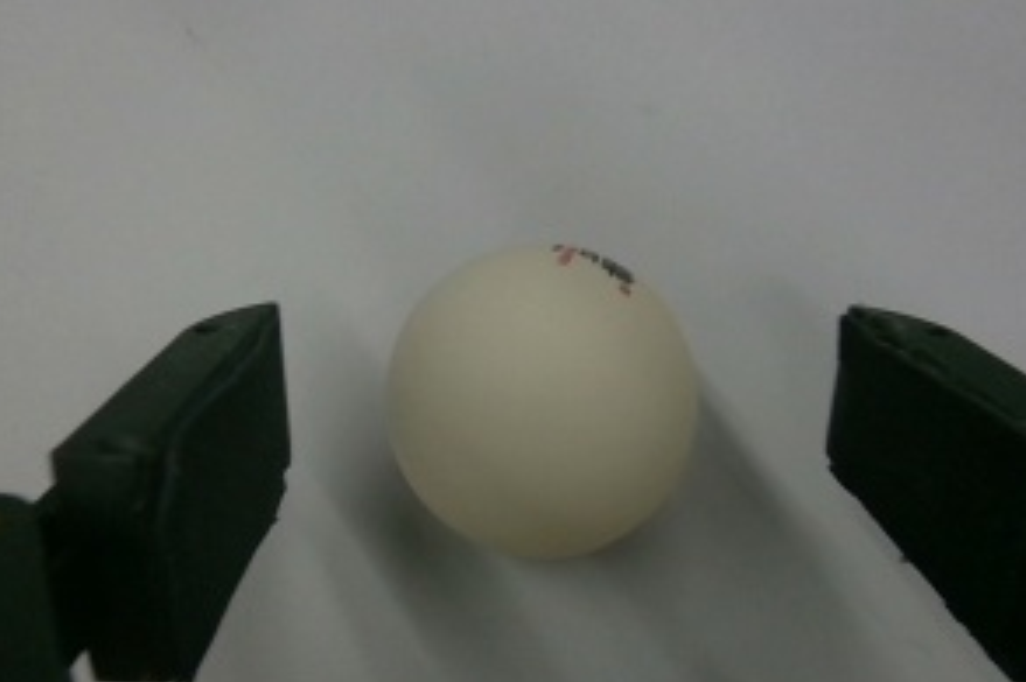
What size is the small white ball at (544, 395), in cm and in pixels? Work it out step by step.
Actual size ≈ 3.8 cm
Endpoints: (544, 246), (544, 557)
Apparent size = 557 - 246 = 311 px
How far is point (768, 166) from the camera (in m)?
0.14
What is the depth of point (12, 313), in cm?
12.4
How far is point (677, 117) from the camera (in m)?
0.14
